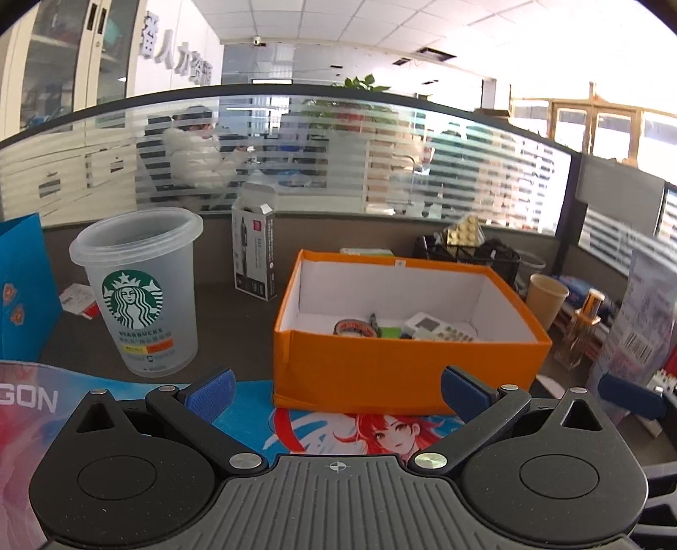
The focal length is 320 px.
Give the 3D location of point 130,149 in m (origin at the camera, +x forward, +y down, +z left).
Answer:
(0.412, -0.246, 0.358)

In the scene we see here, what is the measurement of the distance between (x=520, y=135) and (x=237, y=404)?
0.67m

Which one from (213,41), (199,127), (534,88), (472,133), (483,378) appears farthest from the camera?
(534,88)

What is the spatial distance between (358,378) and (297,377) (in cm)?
5.8

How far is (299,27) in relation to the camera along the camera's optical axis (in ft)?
10.04

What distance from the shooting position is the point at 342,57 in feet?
13.35

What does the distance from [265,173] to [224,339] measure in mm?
273

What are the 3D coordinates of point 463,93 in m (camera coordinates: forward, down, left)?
(4.527, -3.568, -2.218)

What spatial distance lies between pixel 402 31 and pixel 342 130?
409.2 centimetres

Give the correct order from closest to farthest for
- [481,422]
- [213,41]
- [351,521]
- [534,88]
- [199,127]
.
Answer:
[351,521]
[481,422]
[199,127]
[213,41]
[534,88]

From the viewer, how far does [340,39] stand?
3517 mm

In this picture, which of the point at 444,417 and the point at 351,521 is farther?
the point at 444,417

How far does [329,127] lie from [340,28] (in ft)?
13.68

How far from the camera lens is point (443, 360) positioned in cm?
27.6

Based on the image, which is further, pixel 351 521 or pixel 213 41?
pixel 213 41

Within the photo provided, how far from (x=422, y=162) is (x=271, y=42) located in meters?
4.83

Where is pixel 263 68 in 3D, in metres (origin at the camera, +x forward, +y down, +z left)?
(3.854, -3.447, 1.176)

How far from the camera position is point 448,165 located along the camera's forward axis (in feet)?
1.70

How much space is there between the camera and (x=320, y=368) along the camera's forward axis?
284mm

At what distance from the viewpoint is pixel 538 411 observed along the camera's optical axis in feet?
0.25

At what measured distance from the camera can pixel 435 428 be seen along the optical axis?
0.30m

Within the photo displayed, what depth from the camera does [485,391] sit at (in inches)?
3.82

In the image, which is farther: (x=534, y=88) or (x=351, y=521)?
(x=534, y=88)
